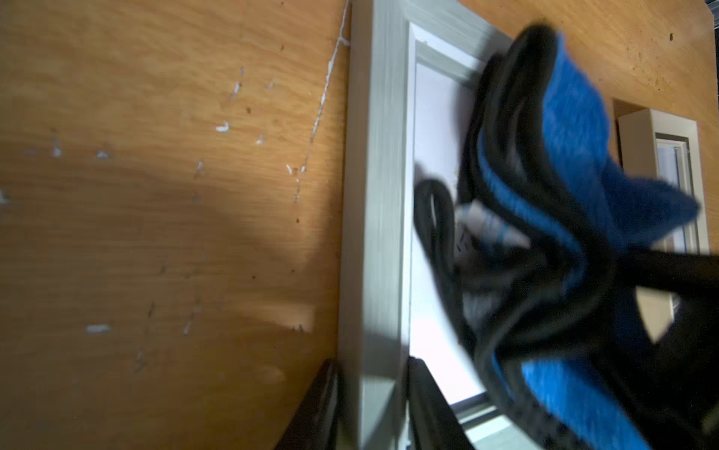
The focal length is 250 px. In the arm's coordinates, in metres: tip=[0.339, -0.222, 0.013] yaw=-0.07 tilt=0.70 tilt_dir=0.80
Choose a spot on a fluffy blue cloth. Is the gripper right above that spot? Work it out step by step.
Fluffy blue cloth: pixel (635, 210)
Spot straight below the gripper: (366, 368)
Gap right in the picture ≈ 0.102 m
Gap up in the picture ≈ 0.057 m
Picture right, in the arm's axes = (cos(yaw), sin(yaw)) = (cos(-0.07), sin(-0.07)) = (0.998, -0.070)
Picture up, in the arm's axes = (-sin(yaw), cos(yaw)) = (0.070, 0.998)
Move = gap right × picture right + gap up × picture up = 0.102 × (0.998, -0.070) + 0.057 × (0.070, 0.998) = (0.106, 0.050) m
Goal = tip + move = (0.339, -0.222) + (0.106, 0.050) = (0.445, -0.172) m
Distance to move = √(0.106² + 0.050²) = 0.117 m
Lined up (within 0.02 m)? 0.117 ≥ 0.02, so no
